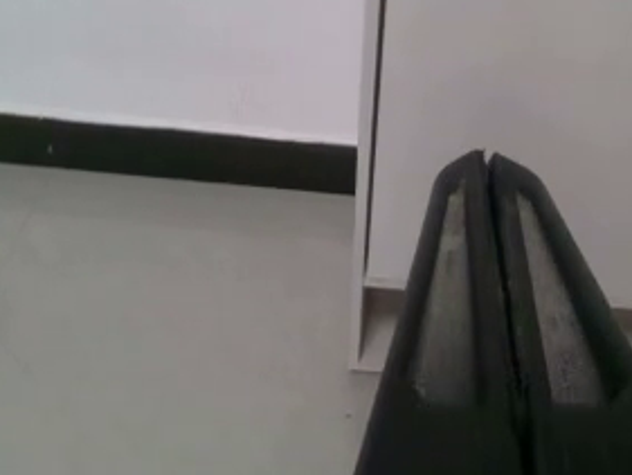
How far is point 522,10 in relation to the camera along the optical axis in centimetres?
27.5

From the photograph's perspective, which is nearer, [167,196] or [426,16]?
[426,16]

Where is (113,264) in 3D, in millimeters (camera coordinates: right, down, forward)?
(-139, 18, 538)

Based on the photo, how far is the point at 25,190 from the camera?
0.583 metres

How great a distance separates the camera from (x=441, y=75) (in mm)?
301

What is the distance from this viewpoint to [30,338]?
19.78 inches

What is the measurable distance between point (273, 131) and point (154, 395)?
20.5 centimetres

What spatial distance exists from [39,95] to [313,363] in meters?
0.281

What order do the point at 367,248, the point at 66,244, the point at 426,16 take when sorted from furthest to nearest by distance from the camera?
1. the point at 66,244
2. the point at 367,248
3. the point at 426,16

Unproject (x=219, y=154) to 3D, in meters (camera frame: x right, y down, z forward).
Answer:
(-0.071, -0.064, 0.567)

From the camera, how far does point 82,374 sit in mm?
485

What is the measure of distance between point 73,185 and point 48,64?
0.307ft

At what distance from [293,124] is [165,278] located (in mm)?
142

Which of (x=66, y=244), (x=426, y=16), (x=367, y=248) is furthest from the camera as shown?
(x=66, y=244)

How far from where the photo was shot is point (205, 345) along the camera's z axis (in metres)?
0.496

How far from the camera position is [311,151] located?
555mm

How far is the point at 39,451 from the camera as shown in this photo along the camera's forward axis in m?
0.455

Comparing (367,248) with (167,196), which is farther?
(167,196)

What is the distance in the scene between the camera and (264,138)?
0.557 meters

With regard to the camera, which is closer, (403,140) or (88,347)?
(403,140)

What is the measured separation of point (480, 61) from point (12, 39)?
0.368m

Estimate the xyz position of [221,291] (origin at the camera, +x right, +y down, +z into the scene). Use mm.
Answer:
(-63, 37, 522)

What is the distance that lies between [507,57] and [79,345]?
34.0cm
